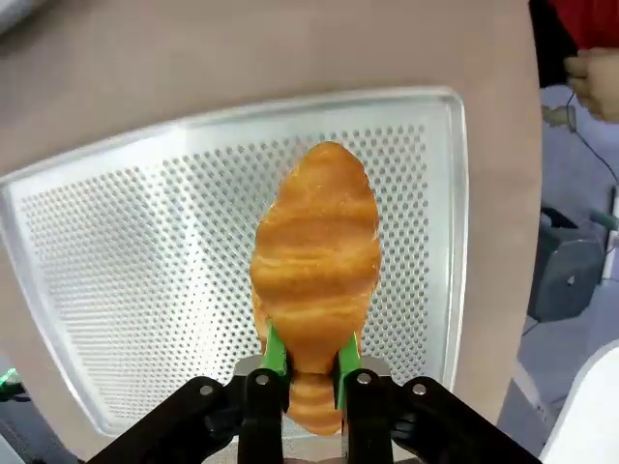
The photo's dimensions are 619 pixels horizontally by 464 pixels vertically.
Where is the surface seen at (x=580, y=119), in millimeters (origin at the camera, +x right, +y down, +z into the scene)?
(1117, -493, 1080)

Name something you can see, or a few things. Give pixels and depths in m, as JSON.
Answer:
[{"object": "tray", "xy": [115, 242], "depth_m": 0.255}]

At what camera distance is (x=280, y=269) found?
121 millimetres

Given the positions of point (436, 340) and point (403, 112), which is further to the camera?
point (436, 340)

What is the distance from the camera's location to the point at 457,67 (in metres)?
0.222

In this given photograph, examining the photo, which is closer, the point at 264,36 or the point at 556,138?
the point at 264,36

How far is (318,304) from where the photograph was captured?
4.64 inches

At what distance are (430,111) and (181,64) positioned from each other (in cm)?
18.1

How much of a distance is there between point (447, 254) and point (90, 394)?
39.5 centimetres

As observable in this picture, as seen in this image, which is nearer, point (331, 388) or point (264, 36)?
point (331, 388)

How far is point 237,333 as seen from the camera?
28.6 cm

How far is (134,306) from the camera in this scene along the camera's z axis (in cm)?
27.7

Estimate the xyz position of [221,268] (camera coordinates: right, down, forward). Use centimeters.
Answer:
(-7.1, 2.3, 26.8)

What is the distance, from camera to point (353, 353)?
0.116m

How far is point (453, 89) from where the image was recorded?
22.8 centimetres

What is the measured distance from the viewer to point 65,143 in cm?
22.6

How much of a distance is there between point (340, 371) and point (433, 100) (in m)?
0.201

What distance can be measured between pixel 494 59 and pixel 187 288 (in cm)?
30.6
